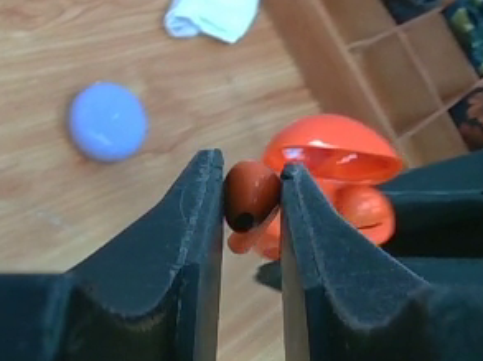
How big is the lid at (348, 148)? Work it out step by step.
Real size ~ 4.0 cm
Opposite edges: (271, 140), (396, 153)
Size in the image = sqrt((396 - 271)**2 + (153 - 140)**2) = 126 px
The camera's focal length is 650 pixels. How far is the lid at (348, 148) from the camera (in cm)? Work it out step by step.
Depth = focal length * real size / size in the image = 650 * 4.0 / 126 = 20.6 cm
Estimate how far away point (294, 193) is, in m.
0.119
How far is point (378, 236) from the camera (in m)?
0.205
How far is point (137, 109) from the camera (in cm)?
40.7
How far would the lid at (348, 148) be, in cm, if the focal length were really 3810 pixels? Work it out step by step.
Depth = focal length * real size / size in the image = 3810 * 4.0 / 126 = 121.0 cm
